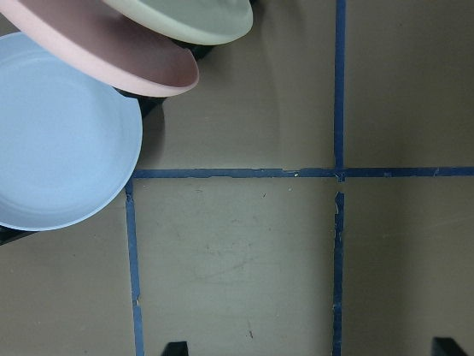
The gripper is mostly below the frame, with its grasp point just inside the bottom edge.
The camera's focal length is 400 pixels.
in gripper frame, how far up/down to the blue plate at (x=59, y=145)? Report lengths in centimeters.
It's 9.2 cm up in the gripper's frame.
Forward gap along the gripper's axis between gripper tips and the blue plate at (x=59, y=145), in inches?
Roughly 10.9 in ahead of the tips.
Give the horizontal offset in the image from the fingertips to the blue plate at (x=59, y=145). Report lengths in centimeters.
Maybe 24.8 cm to the left.
